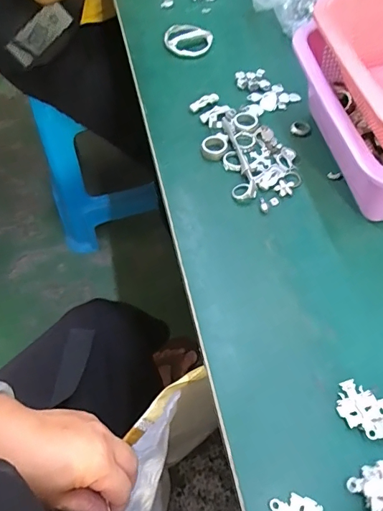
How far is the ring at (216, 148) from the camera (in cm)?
40.5
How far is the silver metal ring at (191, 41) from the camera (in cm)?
51.8
